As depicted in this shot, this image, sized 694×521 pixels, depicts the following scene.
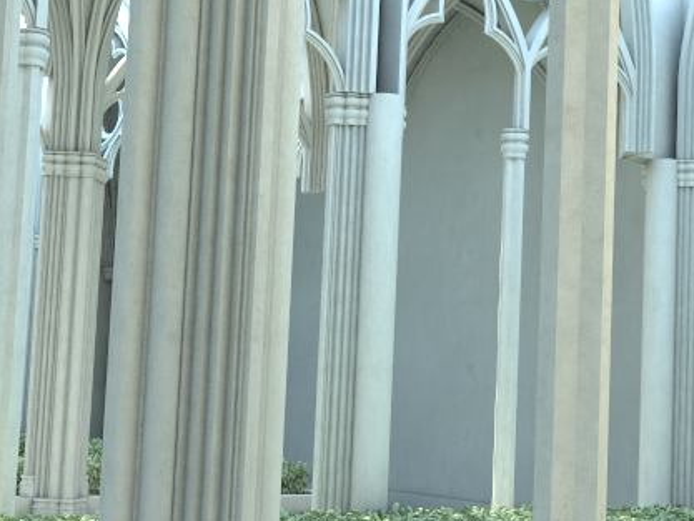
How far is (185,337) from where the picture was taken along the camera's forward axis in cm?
471

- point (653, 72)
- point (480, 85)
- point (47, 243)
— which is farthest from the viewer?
point (480, 85)

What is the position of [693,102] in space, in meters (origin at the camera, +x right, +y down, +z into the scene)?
(3.21, -1.47, 13.86)

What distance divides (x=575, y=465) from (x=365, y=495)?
758 cm

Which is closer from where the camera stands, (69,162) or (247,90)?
(247,90)

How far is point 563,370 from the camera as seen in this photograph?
141 inches

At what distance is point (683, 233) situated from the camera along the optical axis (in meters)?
13.8

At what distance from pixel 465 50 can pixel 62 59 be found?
8.89 metres

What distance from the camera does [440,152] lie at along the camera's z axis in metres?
22.7

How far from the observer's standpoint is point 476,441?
21.5 metres

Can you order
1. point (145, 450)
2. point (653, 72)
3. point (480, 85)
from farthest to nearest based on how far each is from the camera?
point (480, 85)
point (653, 72)
point (145, 450)

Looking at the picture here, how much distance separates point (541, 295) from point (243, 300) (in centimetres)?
132

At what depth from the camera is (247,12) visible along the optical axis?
15.7 feet

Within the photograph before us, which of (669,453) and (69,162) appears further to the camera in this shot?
(69,162)

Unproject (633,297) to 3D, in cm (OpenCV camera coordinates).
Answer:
(375, 48, 1959)

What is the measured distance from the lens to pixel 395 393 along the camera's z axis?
2297 cm

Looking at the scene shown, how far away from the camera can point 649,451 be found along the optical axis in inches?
534

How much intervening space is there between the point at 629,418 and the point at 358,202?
30.4ft

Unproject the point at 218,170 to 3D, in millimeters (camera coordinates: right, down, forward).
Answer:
(-415, -291, 4754)

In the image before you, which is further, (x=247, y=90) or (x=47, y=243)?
(x=47, y=243)

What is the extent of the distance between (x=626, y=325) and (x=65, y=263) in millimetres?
8153

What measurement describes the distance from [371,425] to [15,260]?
3.07 meters

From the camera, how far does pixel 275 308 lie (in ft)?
16.3
